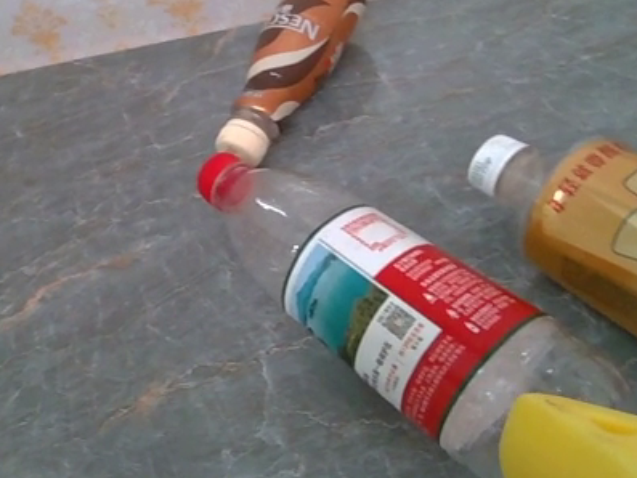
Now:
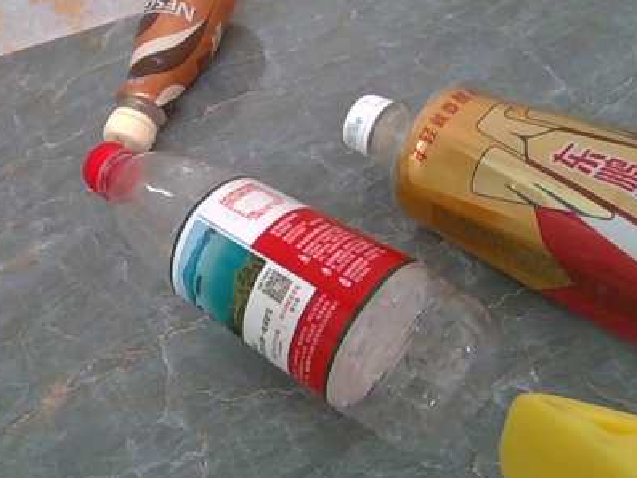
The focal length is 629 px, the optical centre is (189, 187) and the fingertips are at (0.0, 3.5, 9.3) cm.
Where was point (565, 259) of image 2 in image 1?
out of view
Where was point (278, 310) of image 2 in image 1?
[398, 346]
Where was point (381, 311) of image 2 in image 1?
[509, 363]
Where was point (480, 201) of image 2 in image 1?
[622, 261]
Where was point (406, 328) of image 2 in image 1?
[535, 383]
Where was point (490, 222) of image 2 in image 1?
[629, 284]
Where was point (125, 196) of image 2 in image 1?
[235, 208]
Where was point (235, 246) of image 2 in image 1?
[357, 275]
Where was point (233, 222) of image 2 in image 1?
[356, 251]
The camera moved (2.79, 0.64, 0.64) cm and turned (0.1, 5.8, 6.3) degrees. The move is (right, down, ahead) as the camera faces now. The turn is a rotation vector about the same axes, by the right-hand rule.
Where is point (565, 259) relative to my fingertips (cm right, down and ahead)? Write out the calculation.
Same point in image 1: out of view, so can't triangulate
Estimated depth ≈ 22.7 cm
Right of the camera = (x − centre x) × depth / focal length = (565 − 189) × 22.7 / 629 = 13.6 cm
Down from the camera = (y − centre y) × depth / focal length = (259 − 187) × 22.7 / 629 = 2.6 cm
From the fingertips = (right, down, depth) − fingertips = (13.6, 2.6, 22.7) − (0.0, 3.5, 9.3) = (13.6, -0.9, 13.4) cm
Between the fingers? no
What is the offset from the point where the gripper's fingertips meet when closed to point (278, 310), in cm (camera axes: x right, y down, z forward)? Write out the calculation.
Same point in image 1: (398, 346)
Lens distortion: small
Without the rotation = (398, 346) rotated by (-0.1, -5.8, -6.3) degrees = (345, 323)
Disparity in x = 345 − 278 = 67 px
Pixels from centre = 345 − 189 = 156 px
Depth = (focal length × move right − pixels from centre × move ahead) / disparity = (629 × 2.79 − 156 × 0.64) / 67 = (1754.91 − 99.84) / 67 = 1655.07 / 67 = 24.7 cm
Right of the camera = (x − centre x) × depth / focal length = (278 − 189) × 24.7 / 629 = 3.5 cm
Down from the camera = (y − centre y) × depth / focal length = (310 − 187) × 24.7 / 629 = 4.8 cm
From the fingertips = (right, down, depth) − fingertips = (3.5, 4.8, 24.7) − (0.0, 3.5, 9.3) = (3.5, 1.3, 15.4) cm
Between the fingers? no
